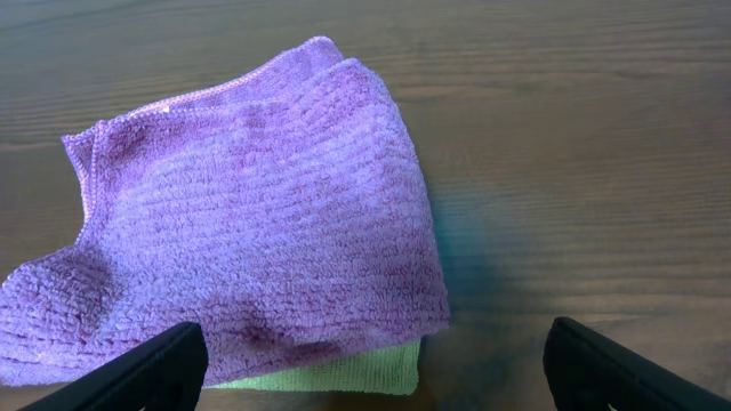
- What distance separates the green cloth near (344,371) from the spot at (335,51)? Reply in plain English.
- approx 16.8 cm
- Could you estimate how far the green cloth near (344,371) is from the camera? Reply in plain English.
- About 15.5 cm from the camera.
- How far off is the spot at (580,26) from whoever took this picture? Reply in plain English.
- That's 32.8 cm.
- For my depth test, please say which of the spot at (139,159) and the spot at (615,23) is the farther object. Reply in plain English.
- It's the spot at (615,23).
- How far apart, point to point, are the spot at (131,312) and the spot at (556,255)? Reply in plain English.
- Roughly 20.8 cm in a straight line.
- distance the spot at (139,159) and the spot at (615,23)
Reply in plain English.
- About 38.8 cm, straight-line.
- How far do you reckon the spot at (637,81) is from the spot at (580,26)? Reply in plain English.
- Close to 8.2 cm.
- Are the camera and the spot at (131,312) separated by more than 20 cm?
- nope
